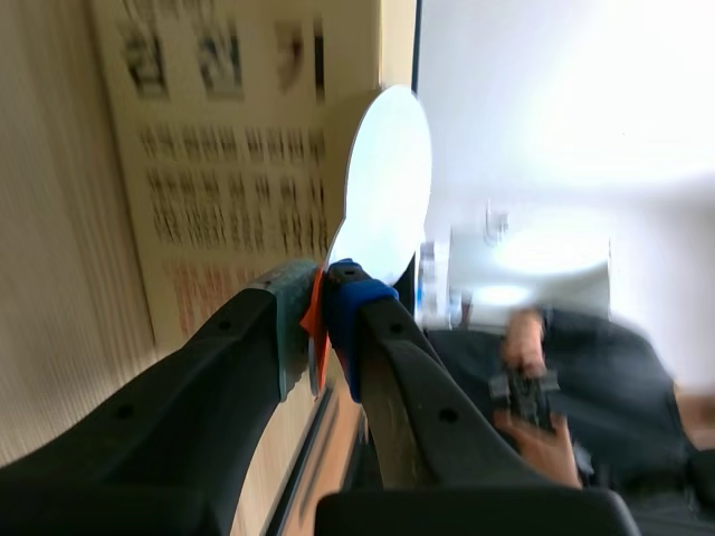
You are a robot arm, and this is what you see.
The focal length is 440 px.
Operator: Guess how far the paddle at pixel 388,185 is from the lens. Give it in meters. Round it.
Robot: Close to 0.16 meters.
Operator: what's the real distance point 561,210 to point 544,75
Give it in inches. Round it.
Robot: Approximately 50 inches.
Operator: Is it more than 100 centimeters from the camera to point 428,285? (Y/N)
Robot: Y.
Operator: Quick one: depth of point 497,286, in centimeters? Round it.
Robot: Point 497,286 sits about 290 centimeters away.
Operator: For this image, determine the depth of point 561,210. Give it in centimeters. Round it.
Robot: About 273 centimeters.
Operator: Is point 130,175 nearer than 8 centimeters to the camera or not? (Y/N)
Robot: N.
